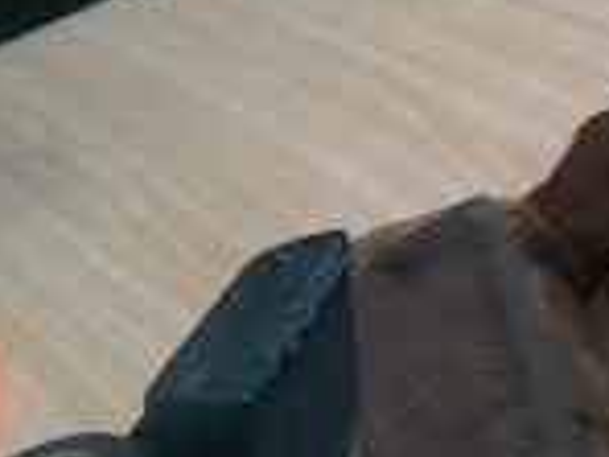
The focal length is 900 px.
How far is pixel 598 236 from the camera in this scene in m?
0.251

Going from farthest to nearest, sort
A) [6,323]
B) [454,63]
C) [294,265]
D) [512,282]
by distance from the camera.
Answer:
[454,63]
[6,323]
[512,282]
[294,265]

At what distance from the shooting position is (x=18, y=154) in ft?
1.438

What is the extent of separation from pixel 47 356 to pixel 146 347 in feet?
0.111

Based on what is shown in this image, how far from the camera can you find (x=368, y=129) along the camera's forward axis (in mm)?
381

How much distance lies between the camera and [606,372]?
233 millimetres

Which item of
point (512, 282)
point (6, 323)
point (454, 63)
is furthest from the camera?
point (454, 63)

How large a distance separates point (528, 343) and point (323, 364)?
4.51 inches

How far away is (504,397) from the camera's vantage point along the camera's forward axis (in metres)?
0.185

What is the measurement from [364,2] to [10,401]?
273 millimetres

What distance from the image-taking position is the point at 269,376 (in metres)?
0.075

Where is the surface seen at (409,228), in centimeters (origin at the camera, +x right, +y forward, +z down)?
(2.9, 24.5, 0.0)

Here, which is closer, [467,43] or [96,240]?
[96,240]

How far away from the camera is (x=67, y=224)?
38.2 cm

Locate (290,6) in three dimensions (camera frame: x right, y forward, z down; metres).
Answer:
(-0.006, 0.498, -0.119)

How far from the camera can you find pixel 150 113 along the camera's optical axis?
0.439m

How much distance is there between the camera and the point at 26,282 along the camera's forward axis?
35.9cm

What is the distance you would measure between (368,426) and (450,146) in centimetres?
17.8

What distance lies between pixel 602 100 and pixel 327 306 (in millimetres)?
297

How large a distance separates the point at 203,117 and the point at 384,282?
0.210 meters

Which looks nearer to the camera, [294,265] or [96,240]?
[294,265]

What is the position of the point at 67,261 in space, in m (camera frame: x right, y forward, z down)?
(-0.084, 0.362, 0.012)

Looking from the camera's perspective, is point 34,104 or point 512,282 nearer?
point 512,282
